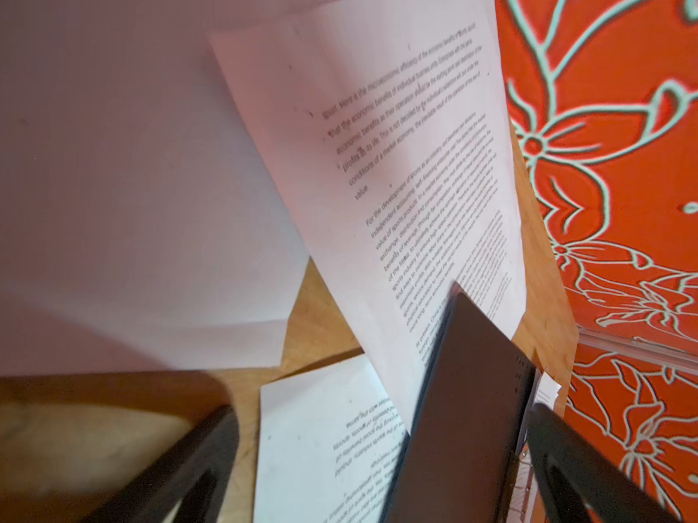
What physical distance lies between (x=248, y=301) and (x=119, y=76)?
6.3cm

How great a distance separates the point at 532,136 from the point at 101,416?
354 mm

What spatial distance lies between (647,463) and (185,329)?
959 millimetres

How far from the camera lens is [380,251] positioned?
0.466ft

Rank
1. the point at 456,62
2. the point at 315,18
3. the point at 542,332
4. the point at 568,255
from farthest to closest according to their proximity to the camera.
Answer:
the point at 568,255, the point at 542,332, the point at 456,62, the point at 315,18

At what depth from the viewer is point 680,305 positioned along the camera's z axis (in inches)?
17.16

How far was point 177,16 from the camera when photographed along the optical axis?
7.8 cm

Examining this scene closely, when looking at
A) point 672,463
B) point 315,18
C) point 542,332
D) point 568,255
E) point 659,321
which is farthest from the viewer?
point 672,463

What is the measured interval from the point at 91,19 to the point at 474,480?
360mm

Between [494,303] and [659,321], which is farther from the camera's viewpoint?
[659,321]

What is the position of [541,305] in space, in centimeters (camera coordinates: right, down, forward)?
(27.0, 5.7, 38.5)

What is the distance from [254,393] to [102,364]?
4.4 cm

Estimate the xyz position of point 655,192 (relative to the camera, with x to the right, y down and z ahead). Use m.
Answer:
(0.320, -0.067, 0.272)

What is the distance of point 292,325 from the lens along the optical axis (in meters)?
0.115

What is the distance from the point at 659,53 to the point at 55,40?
310 millimetres

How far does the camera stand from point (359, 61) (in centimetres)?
11.9

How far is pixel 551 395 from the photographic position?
48.0cm

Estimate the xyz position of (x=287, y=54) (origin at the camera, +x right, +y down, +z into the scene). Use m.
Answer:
(-0.020, -0.065, 0.099)

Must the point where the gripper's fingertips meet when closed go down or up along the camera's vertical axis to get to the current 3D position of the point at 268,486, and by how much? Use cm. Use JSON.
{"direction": "down", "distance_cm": 3.1}

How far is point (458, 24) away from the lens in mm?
162

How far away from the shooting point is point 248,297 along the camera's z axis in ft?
0.332

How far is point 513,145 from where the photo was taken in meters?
0.245

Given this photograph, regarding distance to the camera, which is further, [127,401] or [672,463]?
[672,463]

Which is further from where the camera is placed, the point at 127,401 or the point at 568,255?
the point at 568,255

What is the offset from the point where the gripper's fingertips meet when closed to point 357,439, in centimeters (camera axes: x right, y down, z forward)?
(-0.5, 3.5, 5.4)

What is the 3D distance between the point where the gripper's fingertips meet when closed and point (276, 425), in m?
0.042

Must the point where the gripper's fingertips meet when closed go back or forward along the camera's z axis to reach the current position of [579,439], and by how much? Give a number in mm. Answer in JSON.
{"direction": "back", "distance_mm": 24}
